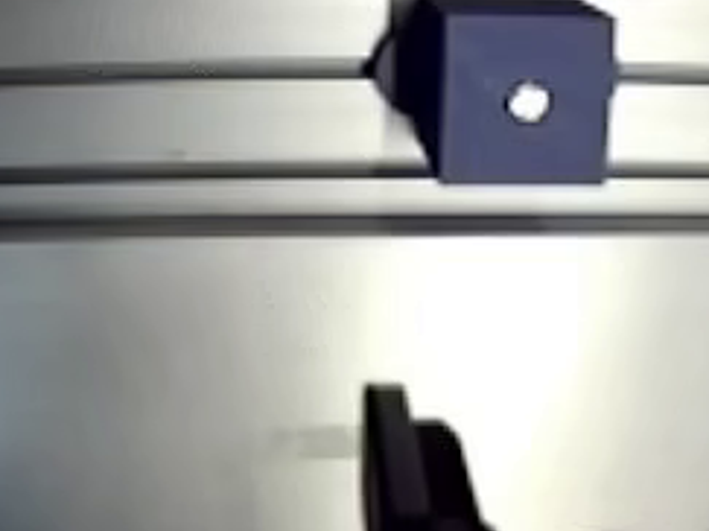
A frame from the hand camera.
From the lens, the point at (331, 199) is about 55.4cm away.
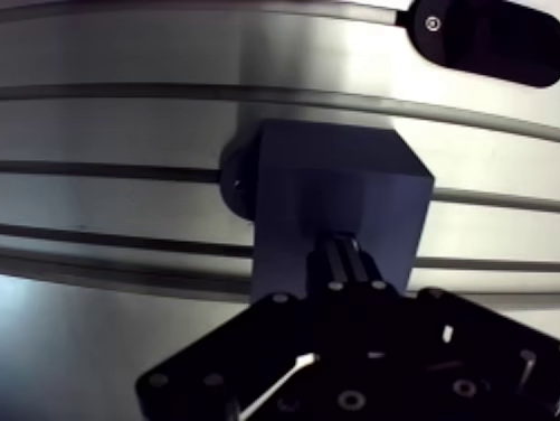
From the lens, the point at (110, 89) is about 22.7cm away.
